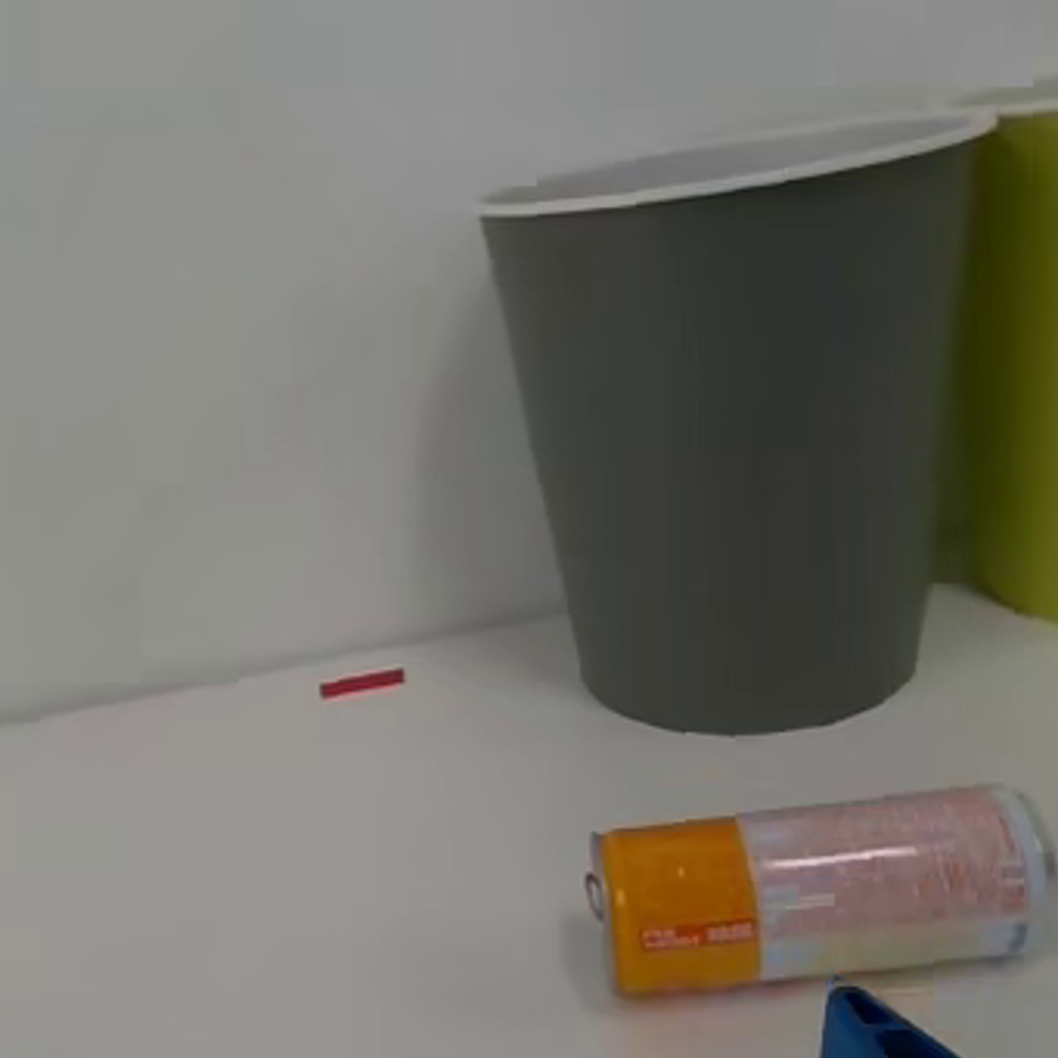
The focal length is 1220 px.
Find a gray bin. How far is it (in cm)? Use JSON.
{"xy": [736, 417], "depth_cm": 46.0}
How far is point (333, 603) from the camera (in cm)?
67.5
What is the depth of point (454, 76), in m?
0.570
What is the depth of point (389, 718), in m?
0.607
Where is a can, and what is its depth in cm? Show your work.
Pixel: (963, 873)
Opposite edges: (592, 914), (1055, 865)
Apparent span = √((1055 - 592)² + (914 - 865)²) = 466 px
True span ≈ 13.5 cm
Distance = focal length × true span / apparent span = 1220 × 13.5 / 466 = 35.3 cm
